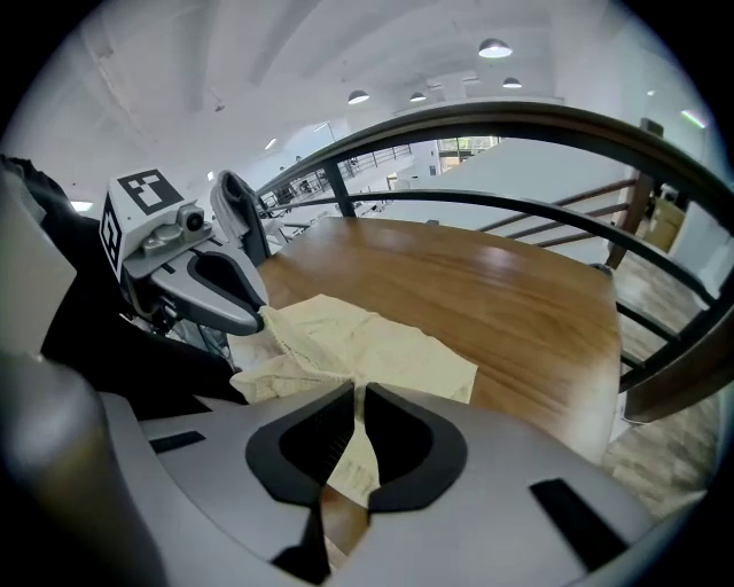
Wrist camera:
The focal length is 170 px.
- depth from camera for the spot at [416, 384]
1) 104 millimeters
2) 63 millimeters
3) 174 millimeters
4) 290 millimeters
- 3) 174 millimeters
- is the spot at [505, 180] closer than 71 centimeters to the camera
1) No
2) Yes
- 1) No
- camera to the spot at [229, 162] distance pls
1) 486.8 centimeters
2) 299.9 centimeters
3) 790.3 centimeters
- 2) 299.9 centimeters
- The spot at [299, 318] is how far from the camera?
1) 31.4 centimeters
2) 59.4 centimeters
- 1) 31.4 centimeters
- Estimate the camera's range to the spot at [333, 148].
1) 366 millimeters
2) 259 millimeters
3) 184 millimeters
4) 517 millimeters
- 4) 517 millimeters
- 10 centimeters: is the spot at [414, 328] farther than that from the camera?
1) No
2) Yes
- 2) Yes
